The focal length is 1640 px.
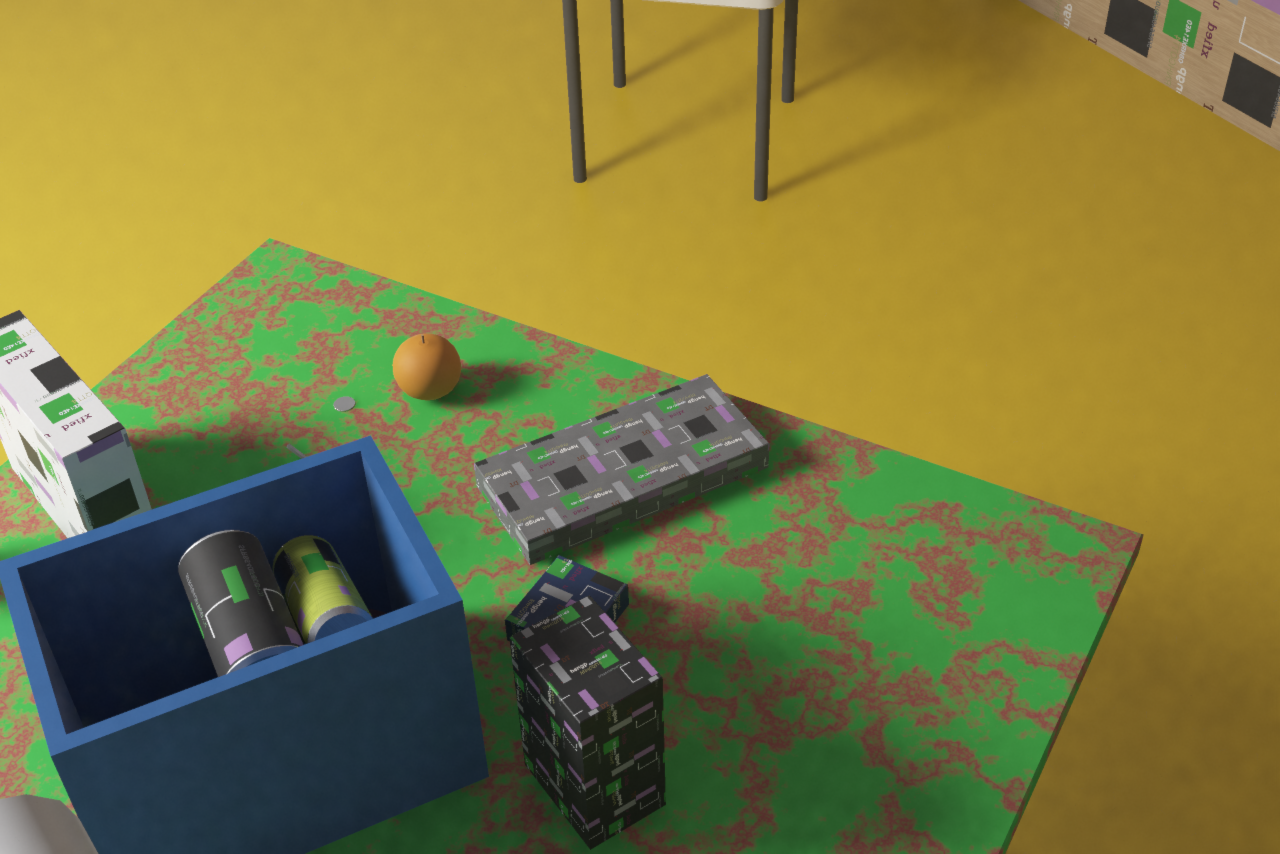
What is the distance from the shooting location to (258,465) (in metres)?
1.631

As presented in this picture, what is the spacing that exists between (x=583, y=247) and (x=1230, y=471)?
4.208 feet

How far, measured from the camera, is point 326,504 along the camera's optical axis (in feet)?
4.400

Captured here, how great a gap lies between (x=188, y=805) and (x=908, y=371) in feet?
6.431

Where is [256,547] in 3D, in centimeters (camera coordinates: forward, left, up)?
(127.7, 29.9, -9.4)

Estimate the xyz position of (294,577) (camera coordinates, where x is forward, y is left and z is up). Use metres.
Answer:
(1.293, 0.272, -0.119)

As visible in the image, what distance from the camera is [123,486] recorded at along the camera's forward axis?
4.767 ft

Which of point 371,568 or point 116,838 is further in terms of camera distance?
point 371,568

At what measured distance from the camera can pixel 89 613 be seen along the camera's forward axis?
129.7 centimetres

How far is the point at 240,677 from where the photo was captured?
1154mm

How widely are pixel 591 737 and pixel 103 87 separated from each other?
2972 mm

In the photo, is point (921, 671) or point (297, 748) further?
point (921, 671)

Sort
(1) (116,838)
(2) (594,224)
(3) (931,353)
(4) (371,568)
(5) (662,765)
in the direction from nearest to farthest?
(1) (116,838) < (5) (662,765) < (4) (371,568) < (3) (931,353) < (2) (594,224)

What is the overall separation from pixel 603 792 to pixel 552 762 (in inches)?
2.05

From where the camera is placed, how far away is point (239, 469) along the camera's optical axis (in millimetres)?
1628

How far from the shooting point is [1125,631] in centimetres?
249.3

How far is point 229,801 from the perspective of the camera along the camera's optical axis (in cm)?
122.1
